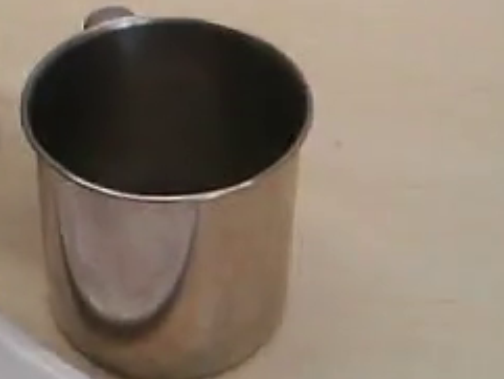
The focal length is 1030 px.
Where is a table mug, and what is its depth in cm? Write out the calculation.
Position in the image: (168, 124)
Edge pixels: (128, 378), (179, 18)
Size in the image = sqrt((179 - 128)**2 + (378 - 18)**2) = 364 px
Physical size ~ 11.0 cm
Depth = focal length * physical size / size in the image = 1030 * 11.0 / 364 = 31.1 cm
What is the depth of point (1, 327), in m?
0.311
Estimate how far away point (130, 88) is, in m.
0.330
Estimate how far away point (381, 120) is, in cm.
40.9
